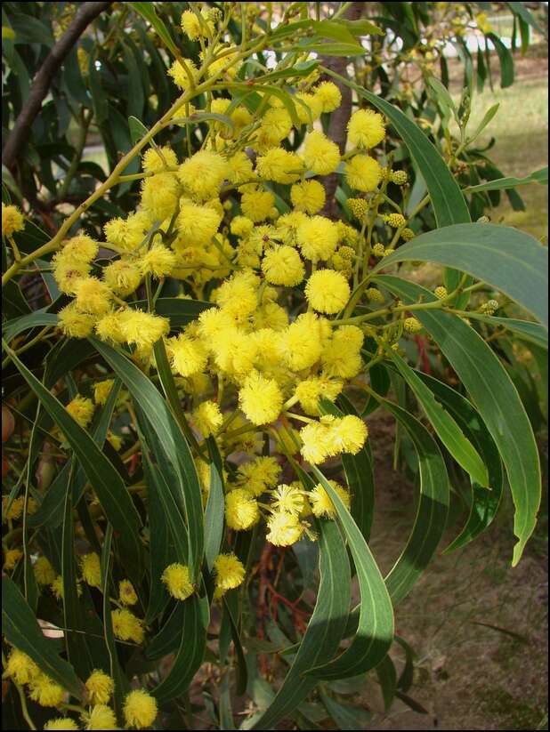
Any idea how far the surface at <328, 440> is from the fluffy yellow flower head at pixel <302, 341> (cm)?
2.7 cm
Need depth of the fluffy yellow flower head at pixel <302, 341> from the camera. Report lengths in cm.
29.6 cm
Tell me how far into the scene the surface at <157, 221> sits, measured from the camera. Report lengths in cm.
31.1 cm
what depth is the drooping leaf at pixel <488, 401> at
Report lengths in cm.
30.1 cm
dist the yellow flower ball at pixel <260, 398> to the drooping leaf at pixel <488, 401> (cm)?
6.0 cm
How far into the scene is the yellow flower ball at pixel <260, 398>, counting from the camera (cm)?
29.8 cm
